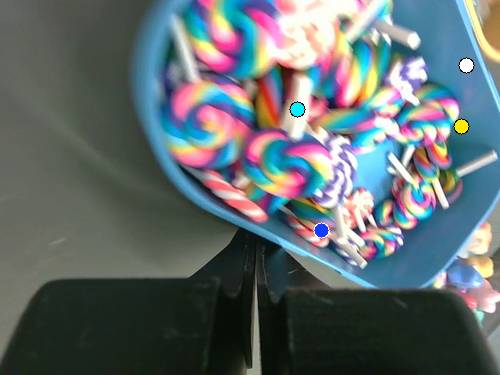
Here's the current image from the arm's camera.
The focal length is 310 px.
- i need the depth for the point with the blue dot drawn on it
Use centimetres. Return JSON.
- {"answer_cm": 13.0}
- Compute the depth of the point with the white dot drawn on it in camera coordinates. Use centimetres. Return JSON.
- {"answer_cm": 12.4}
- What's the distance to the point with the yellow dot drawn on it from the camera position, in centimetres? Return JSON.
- {"answer_cm": 15.0}
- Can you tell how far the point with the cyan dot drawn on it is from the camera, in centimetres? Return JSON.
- {"answer_cm": 9.4}
